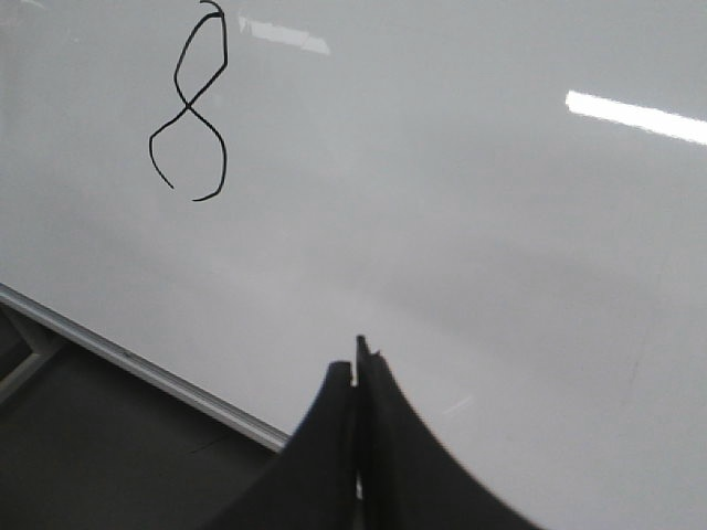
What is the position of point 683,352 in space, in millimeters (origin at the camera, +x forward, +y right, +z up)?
(297, 181, -54)

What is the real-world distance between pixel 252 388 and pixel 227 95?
22.3cm

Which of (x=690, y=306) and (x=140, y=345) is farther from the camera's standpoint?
(x=140, y=345)

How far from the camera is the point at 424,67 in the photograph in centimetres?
32.9

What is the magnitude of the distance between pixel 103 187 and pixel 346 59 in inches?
9.35

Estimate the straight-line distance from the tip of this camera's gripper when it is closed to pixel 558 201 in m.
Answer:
0.234

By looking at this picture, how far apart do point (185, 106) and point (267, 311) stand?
0.539 ft

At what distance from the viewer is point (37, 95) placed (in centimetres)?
46.0

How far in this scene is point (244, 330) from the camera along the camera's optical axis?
42.2cm

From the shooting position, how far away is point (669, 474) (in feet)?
1.020

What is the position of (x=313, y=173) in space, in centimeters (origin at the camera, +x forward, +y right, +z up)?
(37.3, -2.5, 5.4)

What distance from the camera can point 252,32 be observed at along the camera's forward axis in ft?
1.221

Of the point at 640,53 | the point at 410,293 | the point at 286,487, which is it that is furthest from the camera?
the point at 410,293

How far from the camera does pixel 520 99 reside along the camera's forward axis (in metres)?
0.310

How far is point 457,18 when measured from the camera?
1.043 feet

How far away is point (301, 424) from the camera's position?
87 mm

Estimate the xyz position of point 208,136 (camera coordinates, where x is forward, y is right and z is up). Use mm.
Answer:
(402, -104, 85)

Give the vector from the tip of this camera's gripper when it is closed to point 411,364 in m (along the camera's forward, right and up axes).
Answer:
(0.251, 0.039, -0.044)

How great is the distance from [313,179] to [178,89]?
12.7 cm

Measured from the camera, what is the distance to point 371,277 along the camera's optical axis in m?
0.368

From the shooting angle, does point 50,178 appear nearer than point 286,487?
No

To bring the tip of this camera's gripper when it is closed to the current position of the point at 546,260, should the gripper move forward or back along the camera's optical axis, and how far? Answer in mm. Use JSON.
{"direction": "forward", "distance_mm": 202}

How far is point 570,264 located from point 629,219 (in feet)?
0.127

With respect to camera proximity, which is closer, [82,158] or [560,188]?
[560,188]

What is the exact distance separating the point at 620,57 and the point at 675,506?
9.93 inches

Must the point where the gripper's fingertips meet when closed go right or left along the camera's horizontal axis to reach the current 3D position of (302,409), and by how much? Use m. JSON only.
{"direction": "left", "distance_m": 0.039}

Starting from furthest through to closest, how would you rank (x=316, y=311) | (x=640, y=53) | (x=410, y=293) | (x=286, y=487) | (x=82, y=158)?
(x=82, y=158)
(x=316, y=311)
(x=410, y=293)
(x=640, y=53)
(x=286, y=487)
